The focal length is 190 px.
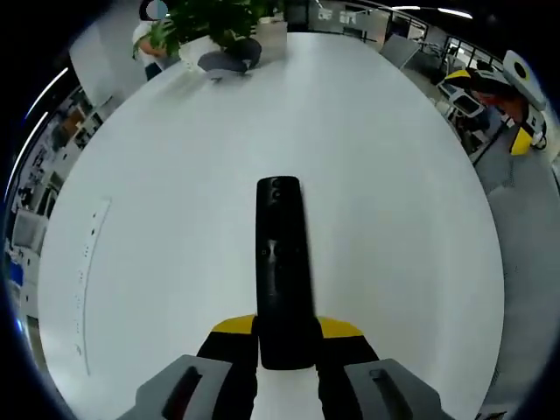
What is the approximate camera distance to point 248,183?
0.592 ft

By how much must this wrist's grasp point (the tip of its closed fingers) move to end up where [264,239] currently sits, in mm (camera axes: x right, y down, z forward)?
(-15, -40, 5)

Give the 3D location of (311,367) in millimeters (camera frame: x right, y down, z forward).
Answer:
(17, 112, 112)

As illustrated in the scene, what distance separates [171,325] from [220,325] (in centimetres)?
8.7

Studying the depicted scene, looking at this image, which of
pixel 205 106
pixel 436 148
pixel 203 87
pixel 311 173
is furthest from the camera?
pixel 203 87

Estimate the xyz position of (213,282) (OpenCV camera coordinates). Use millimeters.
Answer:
(-65, 49, 142)

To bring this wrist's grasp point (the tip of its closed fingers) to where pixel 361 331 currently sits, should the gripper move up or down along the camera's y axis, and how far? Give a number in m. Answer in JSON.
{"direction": "down", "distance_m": 0.035}

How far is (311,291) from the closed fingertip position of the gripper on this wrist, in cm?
1.9

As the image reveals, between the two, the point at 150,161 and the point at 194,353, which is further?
the point at 150,161

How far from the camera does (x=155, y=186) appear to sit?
7.40 inches

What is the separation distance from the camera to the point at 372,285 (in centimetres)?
13.6

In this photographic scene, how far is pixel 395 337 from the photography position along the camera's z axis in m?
0.116

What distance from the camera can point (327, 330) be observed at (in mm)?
84

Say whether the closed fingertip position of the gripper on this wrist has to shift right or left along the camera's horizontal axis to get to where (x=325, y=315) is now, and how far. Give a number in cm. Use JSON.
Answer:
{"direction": "right", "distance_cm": 3.0}

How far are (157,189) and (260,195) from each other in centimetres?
14.8

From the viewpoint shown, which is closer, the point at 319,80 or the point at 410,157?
the point at 410,157

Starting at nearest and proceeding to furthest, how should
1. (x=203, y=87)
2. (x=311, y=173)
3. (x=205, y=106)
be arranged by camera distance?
(x=311, y=173)
(x=205, y=106)
(x=203, y=87)

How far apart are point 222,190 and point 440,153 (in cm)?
31.1

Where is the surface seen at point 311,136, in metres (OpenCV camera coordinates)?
(0.026, -0.105, 0.206)

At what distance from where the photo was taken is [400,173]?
181 mm

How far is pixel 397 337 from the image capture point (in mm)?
116

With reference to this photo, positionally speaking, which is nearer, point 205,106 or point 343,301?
point 343,301

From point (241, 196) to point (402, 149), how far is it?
21.2 cm

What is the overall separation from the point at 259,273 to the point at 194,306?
0.238 feet

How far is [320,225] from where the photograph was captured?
16.0 cm

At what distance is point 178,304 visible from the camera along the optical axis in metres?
0.133

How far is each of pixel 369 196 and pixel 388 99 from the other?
0.254m
